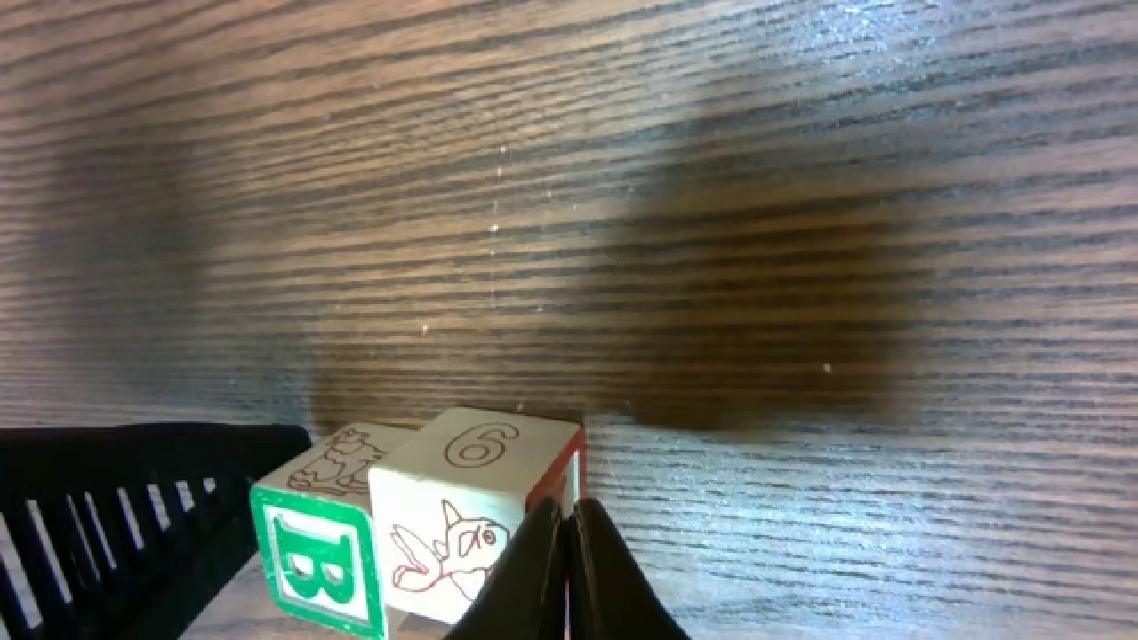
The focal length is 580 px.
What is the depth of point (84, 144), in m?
0.148
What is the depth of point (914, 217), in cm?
8.8
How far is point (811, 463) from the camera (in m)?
0.103
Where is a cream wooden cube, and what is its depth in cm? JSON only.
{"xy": [488, 461], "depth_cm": 10.2}
